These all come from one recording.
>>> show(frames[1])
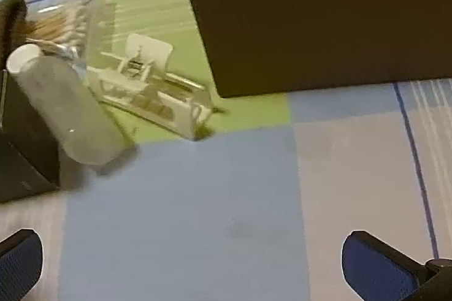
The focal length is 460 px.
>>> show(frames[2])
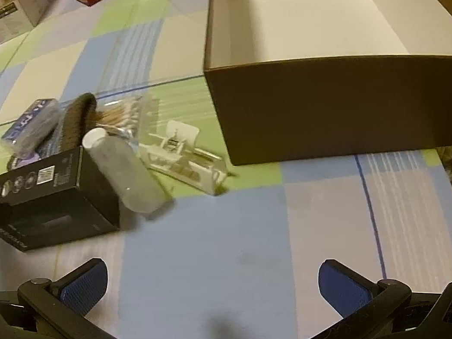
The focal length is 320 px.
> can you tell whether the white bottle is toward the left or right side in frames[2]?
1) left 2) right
1)
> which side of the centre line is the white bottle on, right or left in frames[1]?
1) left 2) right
1)
